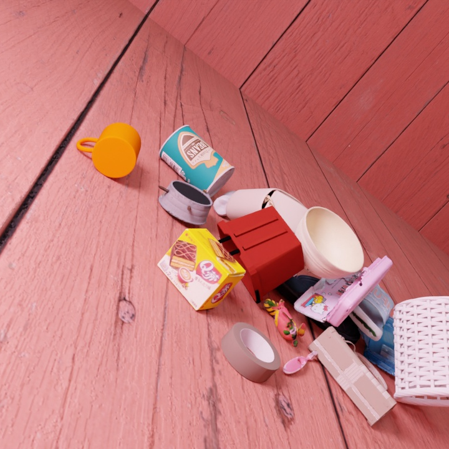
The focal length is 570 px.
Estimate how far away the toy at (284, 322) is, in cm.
103.0
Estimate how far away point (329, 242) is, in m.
1.071
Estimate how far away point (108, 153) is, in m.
1.022
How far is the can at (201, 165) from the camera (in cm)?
130.4
